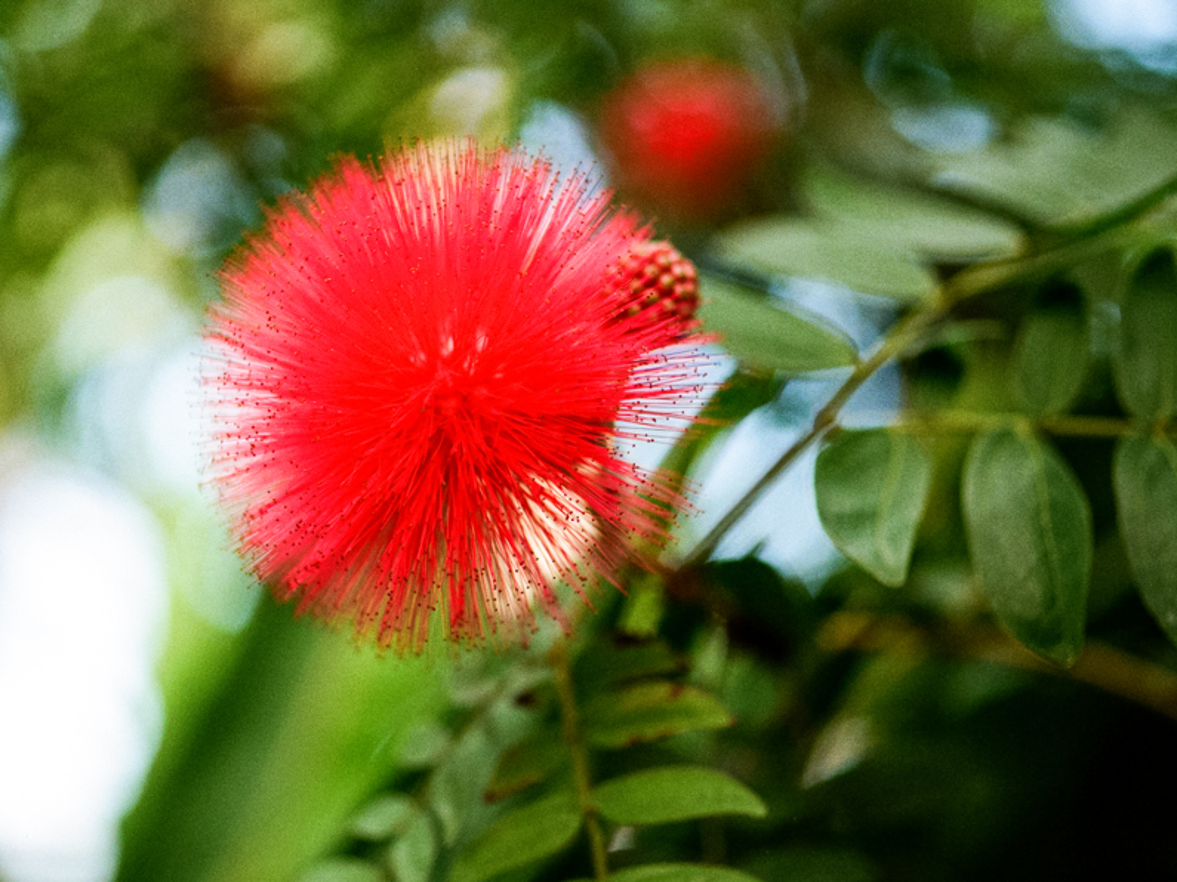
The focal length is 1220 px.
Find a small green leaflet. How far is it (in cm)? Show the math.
Pixel: (1031, 542)
Edge pixels: (1003, 429), (1060, 663)
Apparent size = sqrt((1060 - 1003)^2 + (663 - 429)^2) = 241 px
Real size ≈ 2.8 cm
Depth = focal length * real size / apparent size = 1220 * 2.8 / 241 = 14.2 cm
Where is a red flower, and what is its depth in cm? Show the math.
Pixel: (438, 395)
Edge pixels: (384, 645), (489, 156)
Apparent size = sqrt((489 - 384)^2 + (645 - 156)^2) = 500 px
Real size ≈ 5.9 cm
Depth = focal length * real size / apparent size = 1220 * 5.9 / 500 = 14.4 cm
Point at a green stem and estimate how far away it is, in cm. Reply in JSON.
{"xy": [942, 305], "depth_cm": 16.6}
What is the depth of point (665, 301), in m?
0.142
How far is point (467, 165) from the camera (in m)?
0.140
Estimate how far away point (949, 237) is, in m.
0.176
